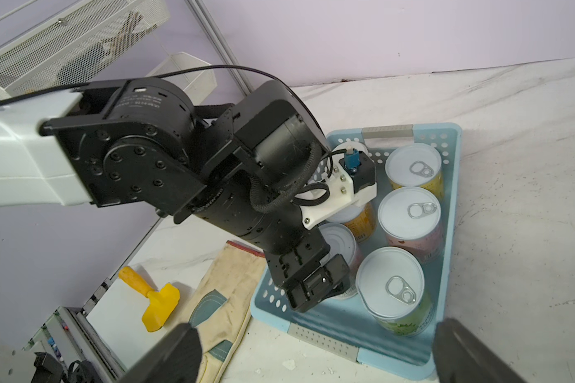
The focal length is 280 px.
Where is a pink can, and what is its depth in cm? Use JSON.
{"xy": [410, 212], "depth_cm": 34.7}
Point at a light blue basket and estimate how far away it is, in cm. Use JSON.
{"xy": [338, 326], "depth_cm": 35.8}
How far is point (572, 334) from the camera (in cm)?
26.7
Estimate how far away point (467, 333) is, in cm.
8.4
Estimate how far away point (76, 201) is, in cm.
18.1
